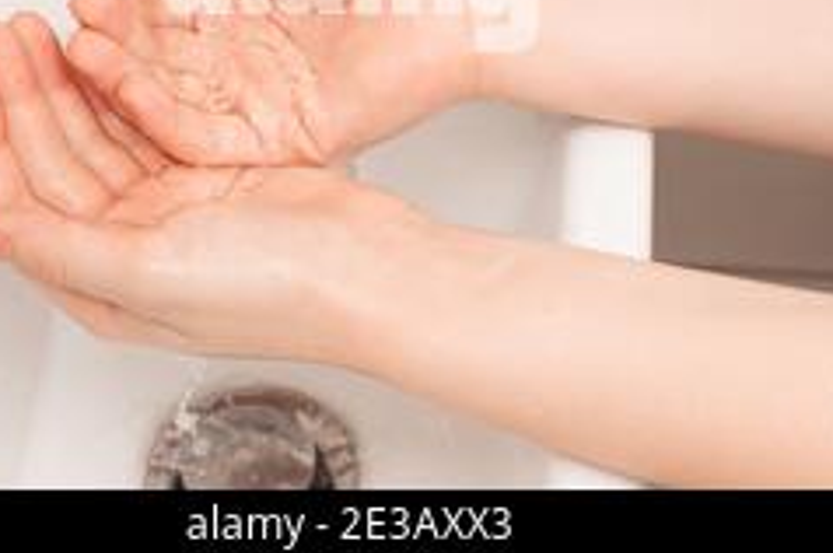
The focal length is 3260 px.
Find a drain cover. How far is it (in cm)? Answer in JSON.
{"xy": [253, 446], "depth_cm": 103.7}
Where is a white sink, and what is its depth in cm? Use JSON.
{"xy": [22, 362], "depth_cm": 103.1}
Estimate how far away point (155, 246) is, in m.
0.943
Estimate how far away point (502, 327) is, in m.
0.935
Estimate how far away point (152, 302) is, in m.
0.945
